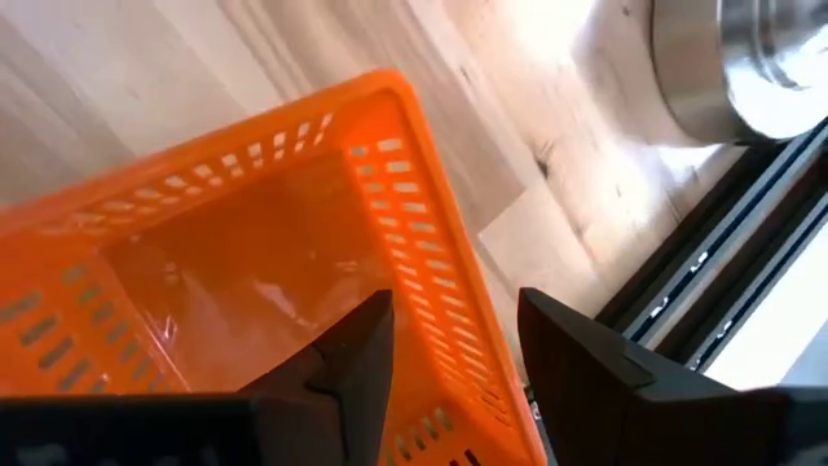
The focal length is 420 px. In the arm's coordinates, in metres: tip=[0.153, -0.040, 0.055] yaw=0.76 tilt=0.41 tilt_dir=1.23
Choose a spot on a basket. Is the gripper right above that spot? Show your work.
Basket: pixel (194, 260)
Spot straight below the gripper: (399, 260)
Gap right in the picture ≈ -0.069 m
Gap up in the picture ≈ 0.004 m
Picture right, in the arm's axes = (cos(yaw), sin(yaw)) = (cos(0.76), sin(0.76)) = (0.725, 0.689)
Picture up, in the arm's axes = (-sin(yaw), cos(yaw)) = (-0.689, 0.725)
Move = gap right × picture right + gap up × picture up = -0.069 × (0.725, 0.689) + 0.004 × (-0.689, 0.725) = (-0.053, -0.045) m
New position = tip + move = (0.153, -0.040) + (-0.053, -0.045) = (0.100, -0.085) m
Distance to move = √((-0.053)² + (-0.045)²) = 0.070 m
Lined up (within 0.02 m)? 0.070 ≥ 0.02, so no
